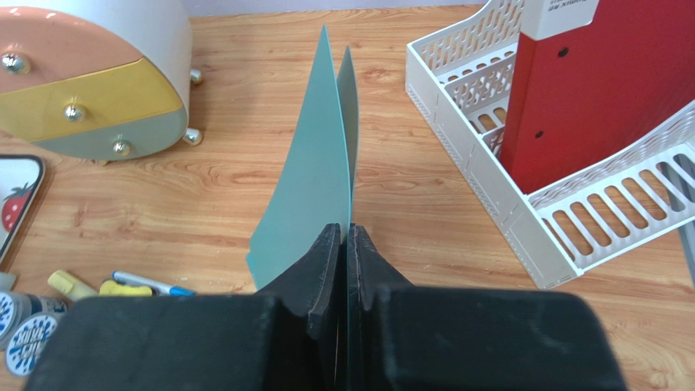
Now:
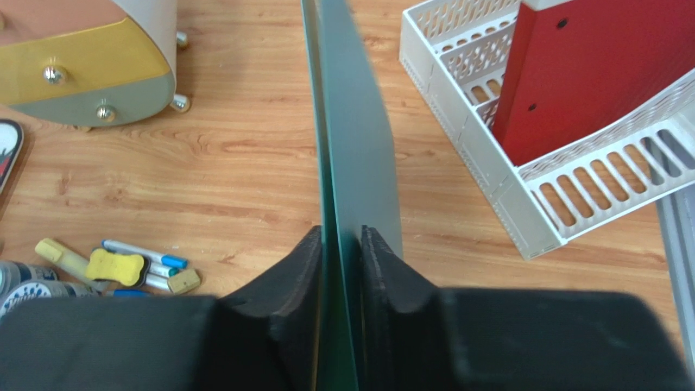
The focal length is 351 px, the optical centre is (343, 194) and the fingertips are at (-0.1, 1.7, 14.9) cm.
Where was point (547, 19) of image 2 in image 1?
[548, 48]
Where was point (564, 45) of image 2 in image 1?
[567, 73]
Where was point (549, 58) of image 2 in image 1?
[552, 86]
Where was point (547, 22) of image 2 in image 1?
[548, 51]
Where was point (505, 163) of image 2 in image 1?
[514, 190]
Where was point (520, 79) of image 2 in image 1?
[525, 106]
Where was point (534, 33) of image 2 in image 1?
[535, 62]
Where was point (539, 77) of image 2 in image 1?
[543, 104]
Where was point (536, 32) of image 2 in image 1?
[537, 60]
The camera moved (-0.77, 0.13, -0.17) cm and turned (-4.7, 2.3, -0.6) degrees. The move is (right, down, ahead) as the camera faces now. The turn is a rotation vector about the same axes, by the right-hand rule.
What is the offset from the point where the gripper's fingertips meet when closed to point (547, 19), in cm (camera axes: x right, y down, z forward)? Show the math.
Match in image 1: (548, 48)
Lens distortion: small
Without the rotation = (548, 48) rotated by (4.7, -2.3, 0.6) degrees = (539, 19)
Parallax in x = 539 − 547 = -8 px, too small to triangulate
Depth by eye ≈ 26.4 cm
Right of the camera ≈ 15.6 cm
Down from the camera ≈ -13.3 cm
From the fingertips = (right, down, depth) − fingertips = (15.6, -13.3, 26.4) − (-0.1, 1.7, 14.9) = (15.7, -15.0, 11.5) cm
Is that point where the fingertips would close? no
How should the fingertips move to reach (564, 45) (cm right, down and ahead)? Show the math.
Match in image 1: (567, 73)
Lens distortion: small
Without the rotation = (567, 73) rotated by (4.7, -2.3, 0.6) degrees = (556, 46)
Parallax in x = 556 − 564 = -8 px, too small to triangulate
Depth by eye ≈ 28.8 cm
Right of the camera ≈ 18.4 cm
Down from the camera ≈ -12.3 cm
From the fingertips = (right, down, depth) − fingertips = (18.4, -12.3, 28.8) − (-0.1, 1.7, 14.9) = (18.5, -14.0, 13.9) cm
Is that point where the fingertips would close? no
